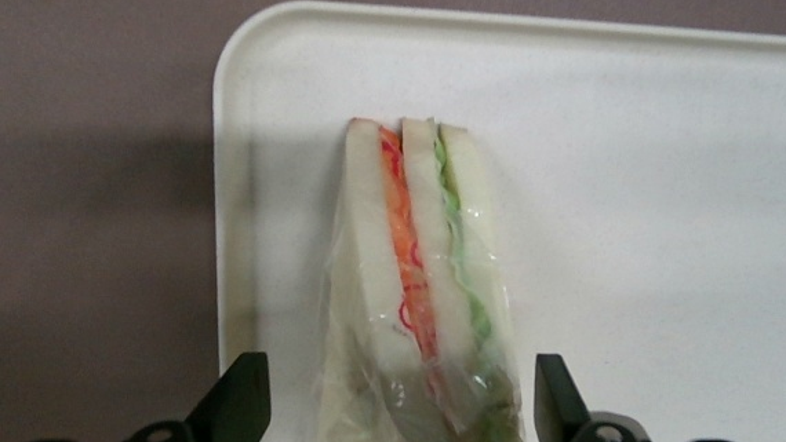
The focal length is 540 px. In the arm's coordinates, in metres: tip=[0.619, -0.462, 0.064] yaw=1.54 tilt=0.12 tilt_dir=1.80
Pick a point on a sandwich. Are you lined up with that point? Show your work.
Sandwich: pixel (421, 273)
Spot straight below the gripper: (405, 368)
Offset right in the picture ~ 0.006 m
Offset up in the picture ~ 0.028 m
Picture right, in the arm's axes = (cos(yaw), sin(yaw)) = (cos(1.54), sin(1.54)) = (0.031, 1.000)
Picture up, in the arm's axes = (-sin(yaw), cos(yaw)) = (-1.000, 0.031)
Move = offset right * picture right + offset up * picture up = 0.006 * (0.031, 1.000) + 0.028 * (-1.000, 0.031) = (-0.028, 0.007) m
Target = tip + move = (0.619, -0.462) + (-0.028, 0.007) = (0.591, -0.455) m
Distance to move = sqrt((-0.028)**2 + 0.007**2) = 0.029 m
Lined up (within 0.02 m)? 0.029 >= 0.02, so no
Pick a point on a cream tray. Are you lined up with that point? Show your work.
Cream tray: pixel (662, 176)
Spot straight below the gripper: (405, 368)
Offset right in the picture ~ 0.114 m
Offset up in the picture ~ 0.051 m
Picture right, in the arm's axes = (cos(yaw), sin(yaw)) = (cos(1.54), sin(1.54)) = (0.031, 1.000)
Picture up, in the arm's axes = (-sin(yaw), cos(yaw)) = (-1.000, 0.031)
Move = offset right * picture right + offset up * picture up = 0.114 * (0.031, 1.000) + 0.051 * (-1.000, 0.031) = (-0.047, 0.116) m
Target = tip + move = (0.619, -0.462) + (-0.047, 0.116) = (0.572, -0.346) m
Distance to move = sqrt((-0.047)**2 + 0.116**2) = 0.125 m
Lined up (within 0.02 m)? 0.125 >= 0.02, so no
